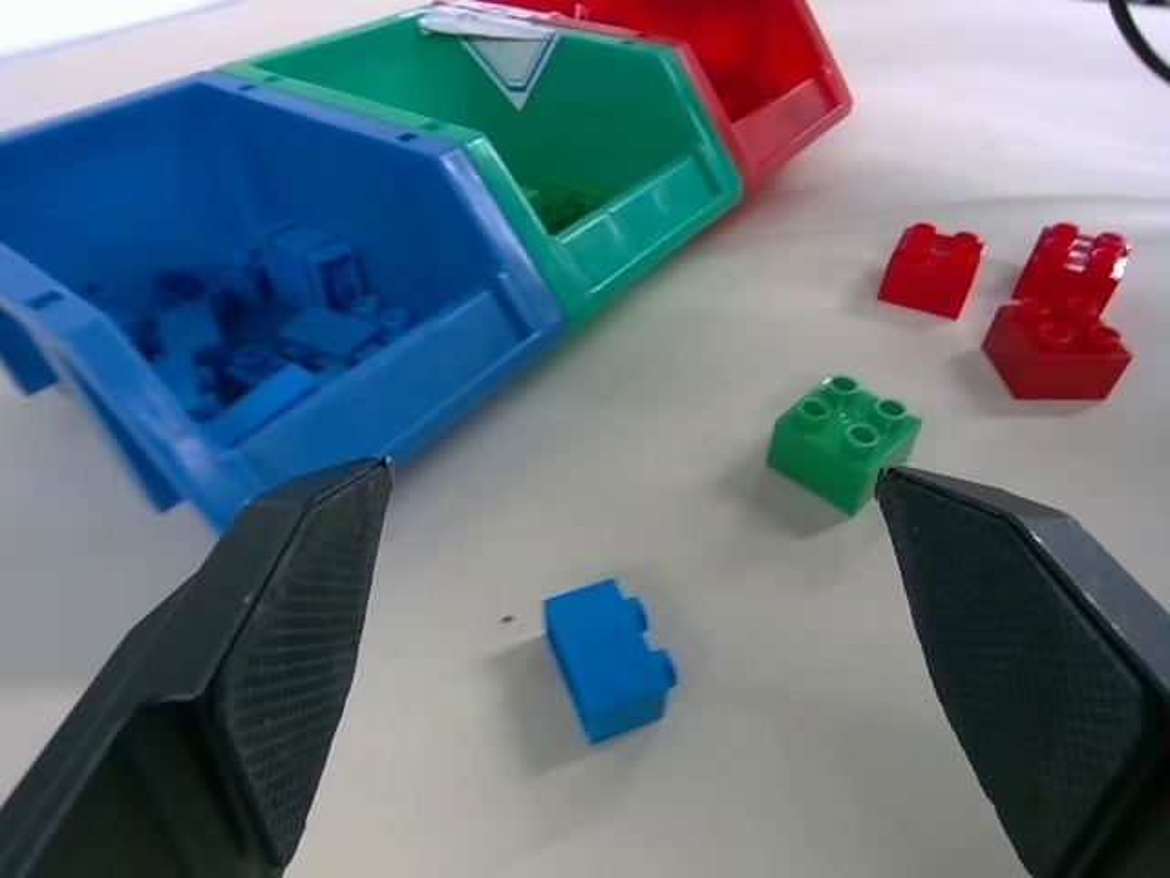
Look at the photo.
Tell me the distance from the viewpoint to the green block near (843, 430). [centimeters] 21.6
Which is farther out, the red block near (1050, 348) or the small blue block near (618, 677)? red block
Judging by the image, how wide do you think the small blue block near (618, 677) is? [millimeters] 20
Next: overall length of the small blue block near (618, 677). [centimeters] 3.4
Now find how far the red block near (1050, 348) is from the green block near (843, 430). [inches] 3.5
